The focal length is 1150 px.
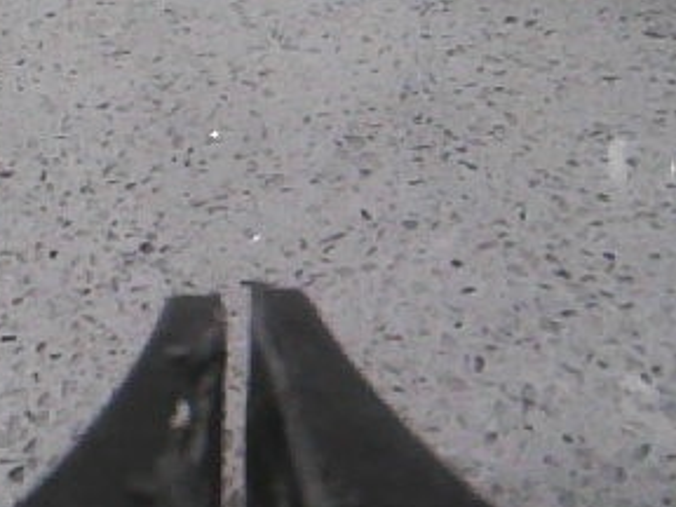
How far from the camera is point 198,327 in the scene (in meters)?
0.103

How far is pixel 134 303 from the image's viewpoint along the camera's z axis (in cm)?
18.7

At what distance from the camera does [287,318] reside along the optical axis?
4.21 inches

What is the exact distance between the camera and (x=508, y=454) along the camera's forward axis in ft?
0.556

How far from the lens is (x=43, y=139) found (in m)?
0.217

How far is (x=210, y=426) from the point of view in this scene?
88mm

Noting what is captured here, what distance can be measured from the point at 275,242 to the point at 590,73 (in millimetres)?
83

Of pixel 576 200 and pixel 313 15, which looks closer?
pixel 576 200

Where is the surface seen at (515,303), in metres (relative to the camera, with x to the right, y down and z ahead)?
(0.028, 0.008, 0.191)

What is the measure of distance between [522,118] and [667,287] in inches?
1.90

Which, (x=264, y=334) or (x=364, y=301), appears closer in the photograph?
(x=264, y=334)

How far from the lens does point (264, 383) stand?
0.095 m

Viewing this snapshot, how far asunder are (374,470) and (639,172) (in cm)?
14.8

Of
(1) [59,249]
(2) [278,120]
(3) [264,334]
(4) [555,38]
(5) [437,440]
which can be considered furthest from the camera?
(4) [555,38]

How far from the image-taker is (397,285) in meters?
0.193

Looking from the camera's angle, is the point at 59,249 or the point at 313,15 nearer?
the point at 59,249

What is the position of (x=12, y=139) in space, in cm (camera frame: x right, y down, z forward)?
(-6.2, -2.1, 21.7)

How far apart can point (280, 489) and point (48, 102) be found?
0.160 m

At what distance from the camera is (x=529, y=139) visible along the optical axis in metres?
0.223

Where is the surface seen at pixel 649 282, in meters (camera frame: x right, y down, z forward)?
(0.050, 0.004, 0.195)

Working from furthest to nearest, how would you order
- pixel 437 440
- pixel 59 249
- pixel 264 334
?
pixel 59 249 → pixel 437 440 → pixel 264 334

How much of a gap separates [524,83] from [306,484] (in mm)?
170
